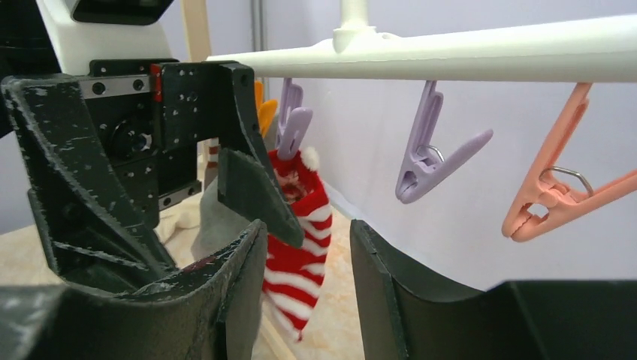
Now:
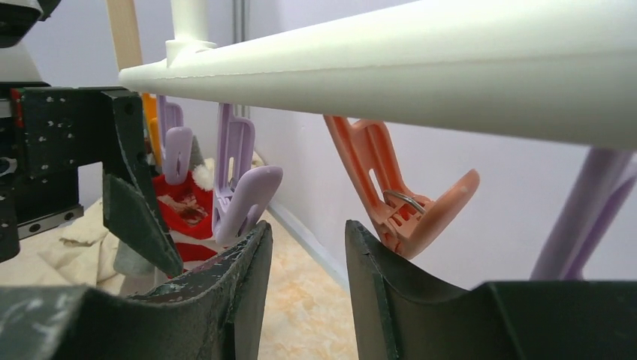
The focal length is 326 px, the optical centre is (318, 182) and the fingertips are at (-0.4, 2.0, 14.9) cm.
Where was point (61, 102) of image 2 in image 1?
[190, 75]
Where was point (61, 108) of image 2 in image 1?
[190, 81]
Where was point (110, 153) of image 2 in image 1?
[226, 127]
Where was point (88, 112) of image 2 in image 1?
[210, 85]
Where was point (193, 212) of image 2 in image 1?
[292, 188]
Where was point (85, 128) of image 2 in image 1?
[207, 102]
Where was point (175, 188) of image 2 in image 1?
[283, 164]
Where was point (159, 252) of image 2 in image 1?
[279, 221]
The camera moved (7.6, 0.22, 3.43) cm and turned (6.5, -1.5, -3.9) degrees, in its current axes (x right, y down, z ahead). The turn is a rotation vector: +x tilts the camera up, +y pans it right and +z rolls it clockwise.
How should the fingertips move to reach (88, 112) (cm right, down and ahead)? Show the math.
In image 1: (210, 85)
Lens distortion: small
Corrected for the turn = (210, 85) rotated by (-6.5, 1.5, 3.9) degrees = (228, 118)
Shift in x = 228 − 88 = 140 px
Pixels from centre = 228 − 318 = -90 px
Depth = (focal length × move right − pixels from centre × move ahead) / shift = (326 × 7.6 − (-90) × 3.43) / 140 = (2477.6 − (-308.7)) / 140 = 2786.3 / 140 = 19.9 cm
Right of the camera ≈ -14.3 cm
Down from the camera ≈ -4.3 cm
From the fingertips = (right, down, depth) − fingertips = (-14.3, -4.3, 19.9) − (-0.4, 2.0, 14.9) = (-13.9, -6.3, 5.0) cm
If I closed now, would that point be between the fingertips? no
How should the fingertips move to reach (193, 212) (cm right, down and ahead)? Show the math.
In image 1: (292, 188)
Lens distortion: small
Corrected for the turn = (292, 188) rotated by (-6.5, 1.5, 3.9) degrees = (299, 224)
Shift in x = 299 − 193 = 106 px
Pixels from centre = 299 − 318 = -19 px
Depth = (focal length × move right − pixels from centre × move ahead) / shift = (326 × 7.6 − (-19) × 3.43) / 106 = (2477.6 − (-65.17)) / 106 = 2542.77 / 106 = 24.0 cm
Right of the camera = (x − centre x) × depth / focal length = (193 − 318) × 24.0 / 326 = -9.2 cm
Down from the camera = (y − centre y) × depth / focal length = (212 − 182) × 24.0 / 326 = 2.2 cm
From the fingertips = (right, down, depth) − fingertips = (-9.2, 2.2, 24.0) − (-0.4, 2.0, 14.9) = (-8.8, 0.2, 9.1) cm
If I closed now, would that point be between the fingertips? no
